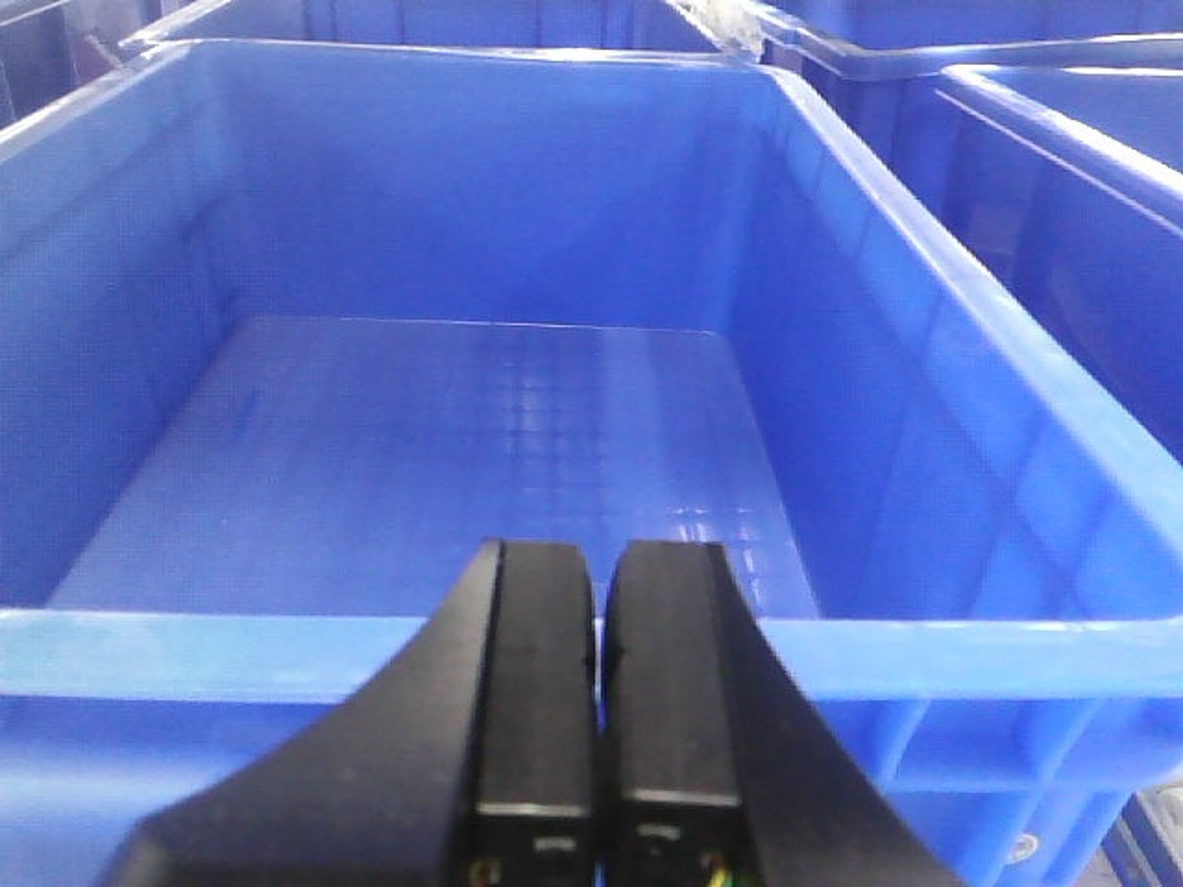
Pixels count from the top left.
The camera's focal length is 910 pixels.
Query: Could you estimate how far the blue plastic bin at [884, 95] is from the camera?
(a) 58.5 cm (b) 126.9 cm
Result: a
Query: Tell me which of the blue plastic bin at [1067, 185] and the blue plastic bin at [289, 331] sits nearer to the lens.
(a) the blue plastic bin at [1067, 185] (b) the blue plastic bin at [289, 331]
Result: a
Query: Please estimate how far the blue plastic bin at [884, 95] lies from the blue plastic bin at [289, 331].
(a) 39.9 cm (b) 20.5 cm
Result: a
